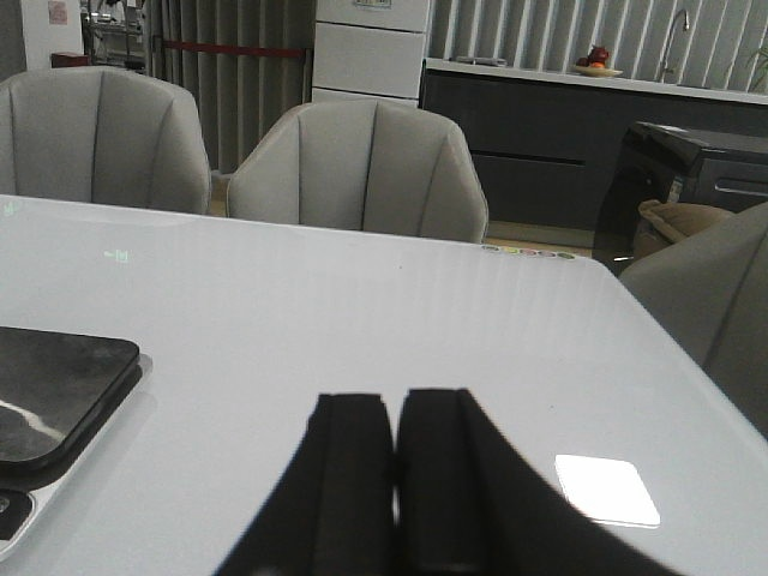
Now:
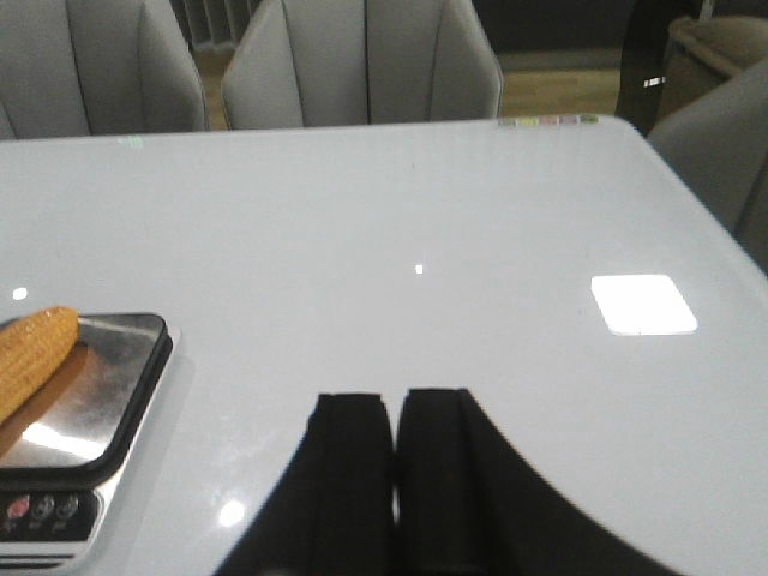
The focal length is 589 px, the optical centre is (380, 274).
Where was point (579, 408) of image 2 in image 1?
hidden
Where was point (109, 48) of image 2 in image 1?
[130, 137]
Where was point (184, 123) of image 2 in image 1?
[186, 210]
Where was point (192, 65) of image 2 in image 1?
[205, 162]
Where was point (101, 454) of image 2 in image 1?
[46, 454]
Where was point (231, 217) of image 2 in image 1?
[219, 283]
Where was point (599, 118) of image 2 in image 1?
[576, 257]
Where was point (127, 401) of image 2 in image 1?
[86, 411]
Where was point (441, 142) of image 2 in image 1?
[429, 253]
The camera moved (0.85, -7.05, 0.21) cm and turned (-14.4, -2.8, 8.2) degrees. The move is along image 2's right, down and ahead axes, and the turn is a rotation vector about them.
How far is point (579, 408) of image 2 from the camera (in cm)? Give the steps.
In image 1: hidden, so can't triangulate
Depth by eye ≈ 41.9 cm
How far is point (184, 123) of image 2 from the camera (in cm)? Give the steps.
In image 1: (186, 210)
Lens distortion: small
Corrected for the turn = (186, 210) rotated by (14.4, 2.8, -8.2) degrees = (190, 84)
Parallax in y = 84 - 123 = -39 px
Pixels from centre = 84 - 274 = -190 px
Depth = (focal length · move down - pixels from centre · move ahead) / parallax = (589 · (-7.05) - (-190) · 0.21) / (-39) = (-4152.45 - (-39.9)) / (-39) = -4112.55 / (-39) = 105.5 cm
